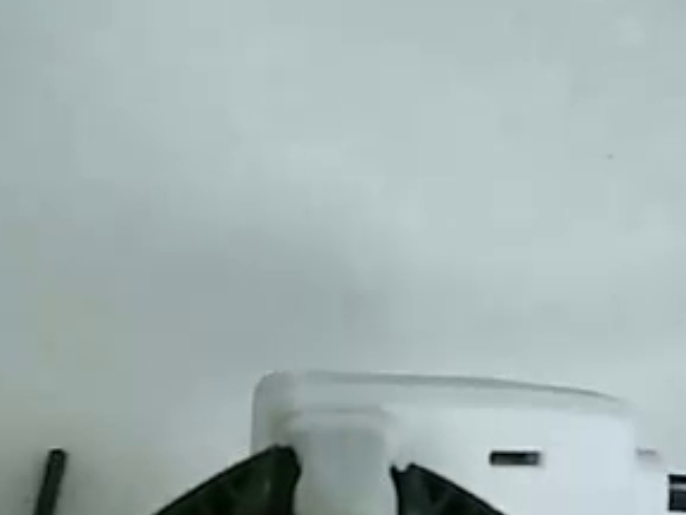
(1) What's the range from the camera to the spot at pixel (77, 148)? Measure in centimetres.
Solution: 24.1 cm
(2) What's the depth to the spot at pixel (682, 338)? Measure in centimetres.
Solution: 24.0 cm
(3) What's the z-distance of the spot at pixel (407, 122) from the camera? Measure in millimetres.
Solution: 256 mm
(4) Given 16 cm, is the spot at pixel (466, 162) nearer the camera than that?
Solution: no
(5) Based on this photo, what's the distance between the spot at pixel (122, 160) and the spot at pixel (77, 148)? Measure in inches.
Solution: 0.4 in
